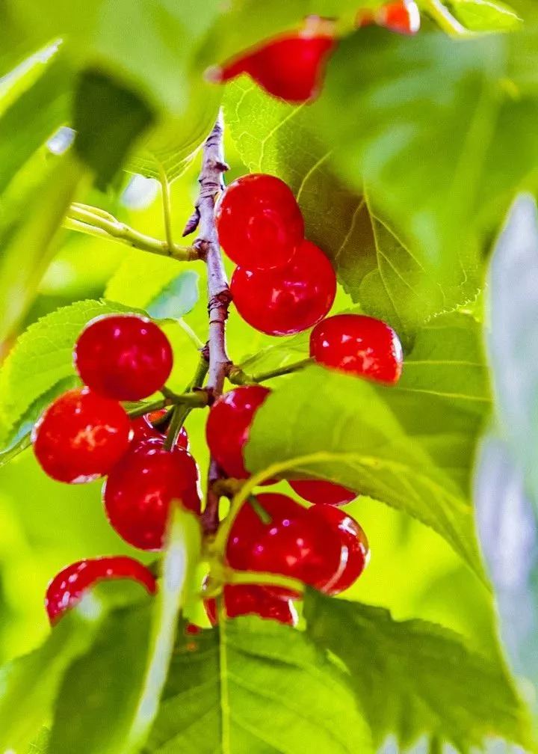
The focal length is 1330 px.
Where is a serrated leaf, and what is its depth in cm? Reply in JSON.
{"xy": [338, 211], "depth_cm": 25.5}
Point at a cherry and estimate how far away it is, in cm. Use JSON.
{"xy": [284, 65], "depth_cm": 20.3}
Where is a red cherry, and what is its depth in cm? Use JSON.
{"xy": [285, 542], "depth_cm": 22.9}
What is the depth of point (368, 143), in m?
0.186
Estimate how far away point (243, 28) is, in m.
0.175
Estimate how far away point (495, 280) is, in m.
0.177
